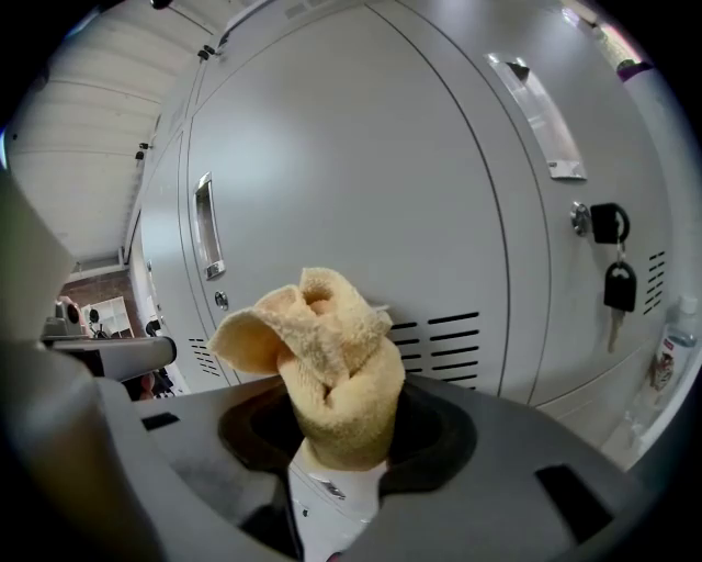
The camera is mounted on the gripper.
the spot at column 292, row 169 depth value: 0.092 metres
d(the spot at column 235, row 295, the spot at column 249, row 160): 0.114 metres
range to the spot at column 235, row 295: 0.130 metres
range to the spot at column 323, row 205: 0.092 metres
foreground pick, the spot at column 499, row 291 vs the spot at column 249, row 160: the spot at column 499, row 291
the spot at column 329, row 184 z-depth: 0.088 metres
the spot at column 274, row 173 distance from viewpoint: 0.097 metres
